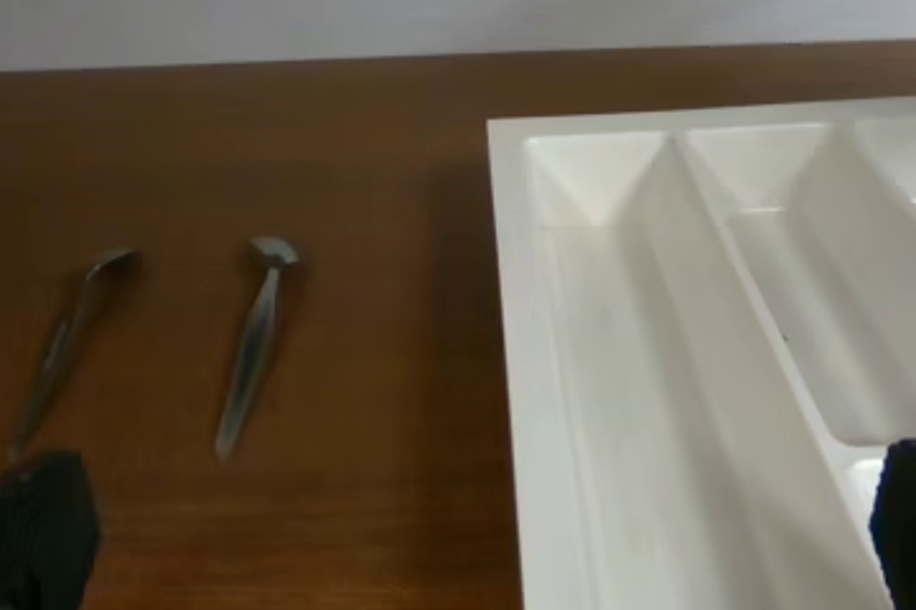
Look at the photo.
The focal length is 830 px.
To center the gripper on the metal spoon near 276,250, go left or right?

Left.

Give the along-axis distance from the fingertip plane to the metal spoon near 276,250. (Unit: centimetres)

Approx. 29.1 centimetres.

